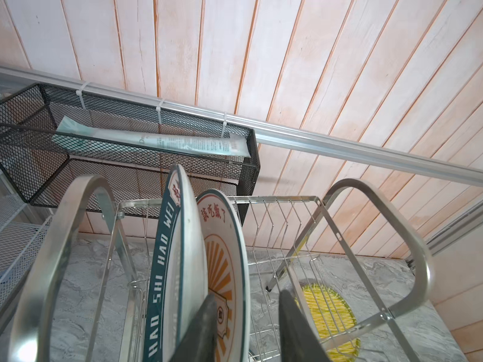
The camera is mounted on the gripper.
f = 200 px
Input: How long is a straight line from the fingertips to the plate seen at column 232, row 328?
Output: 0.8 inches
